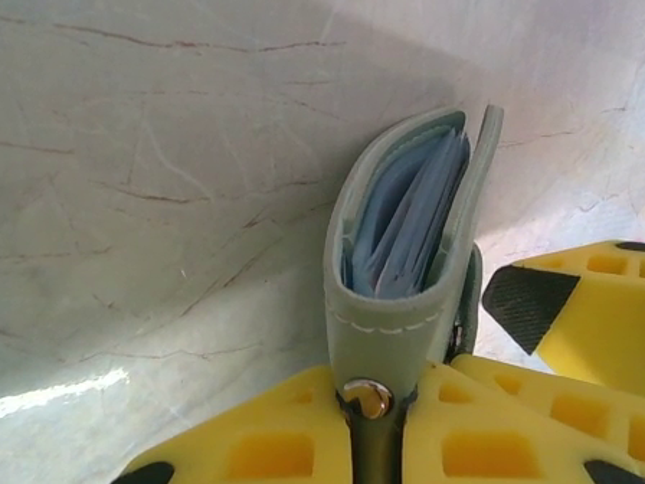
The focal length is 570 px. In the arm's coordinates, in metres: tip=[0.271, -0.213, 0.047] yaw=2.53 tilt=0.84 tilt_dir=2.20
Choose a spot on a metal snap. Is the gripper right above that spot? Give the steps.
Metal snap: at (373, 398)
Going straight down, the gripper lands at: (257, 297)
Error right in the picture ~ -0.006 m (as if seen from straight overhead; perspective puts the point's pixel right of the landing spot)
Error up in the picture ~ 0.016 m (as if seen from straight overhead; perspective puts the point's pixel below the landing spot)
Picture right, in the arm's axes = (cos(yaw), sin(yaw)) = (cos(2.53), sin(2.53)) = (-0.819, 0.574)
Picture up, in the arm's axes = (-sin(yaw), cos(yaw)) = (-0.574, -0.819)
Move = error right * picture right + error up * picture up = -0.006 * (-0.819, 0.574) + 0.016 * (-0.574, -0.819) = (-0.004, -0.017) m
New position = tip + move = (0.271, -0.213) + (-0.004, -0.017) = (0.267, -0.230) m
Distance to move = sqrt((-0.004)**2 + (-0.017)**2) = 0.017 m
Lined up (within 0.02 m)? 0.017 < 0.02, so yes
